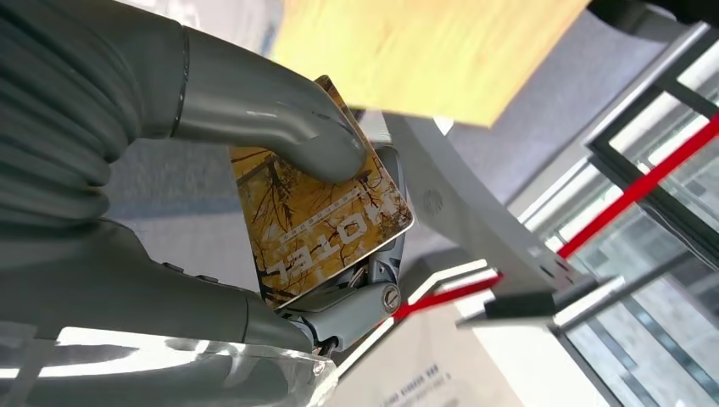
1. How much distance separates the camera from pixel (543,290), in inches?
41.6 in
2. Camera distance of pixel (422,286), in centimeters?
344.1 cm
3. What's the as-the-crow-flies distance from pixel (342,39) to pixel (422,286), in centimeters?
327.6 cm
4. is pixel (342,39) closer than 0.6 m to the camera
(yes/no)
yes
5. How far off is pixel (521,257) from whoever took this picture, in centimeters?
111.5 cm
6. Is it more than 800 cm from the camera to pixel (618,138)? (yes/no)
no
